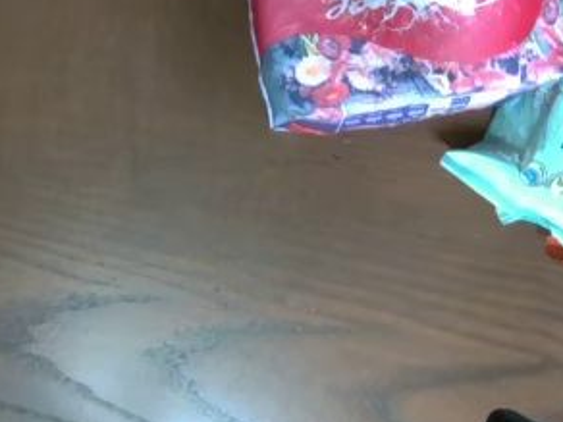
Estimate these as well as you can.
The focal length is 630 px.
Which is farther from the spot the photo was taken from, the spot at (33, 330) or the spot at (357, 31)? I think the spot at (33, 330).
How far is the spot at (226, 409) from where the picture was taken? Approximately 34.0 centimetres.
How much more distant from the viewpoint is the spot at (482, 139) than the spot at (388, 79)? Around 5.9 centimetres deeper.
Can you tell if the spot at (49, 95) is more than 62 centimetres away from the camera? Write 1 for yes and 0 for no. 0
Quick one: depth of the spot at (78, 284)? 32.7 centimetres.
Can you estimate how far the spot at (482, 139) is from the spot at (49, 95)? 22.8 centimetres or so.
